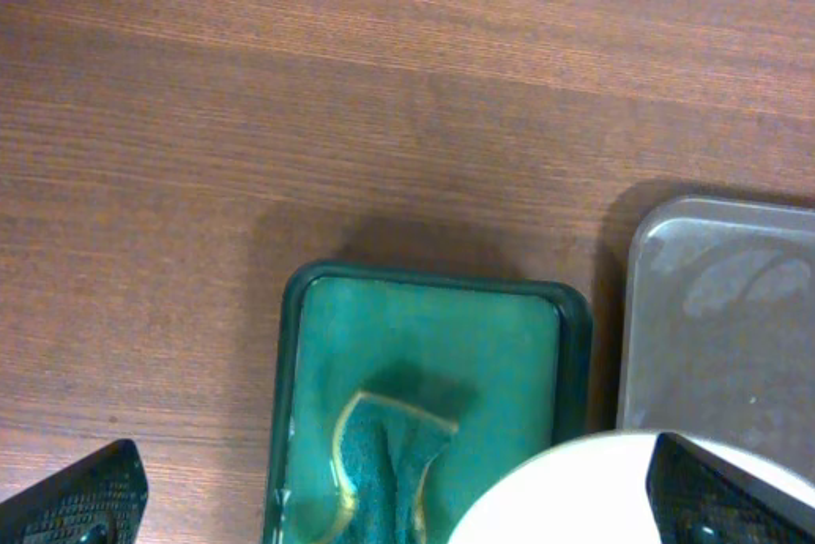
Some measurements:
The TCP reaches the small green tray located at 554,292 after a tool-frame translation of 99 millimeters to the right, 76 millimeters down and 222 millimeters forward.
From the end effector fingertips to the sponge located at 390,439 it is 226 millimeters.
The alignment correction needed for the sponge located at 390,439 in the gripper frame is 6 millimeters to the left and 150 millimeters down.
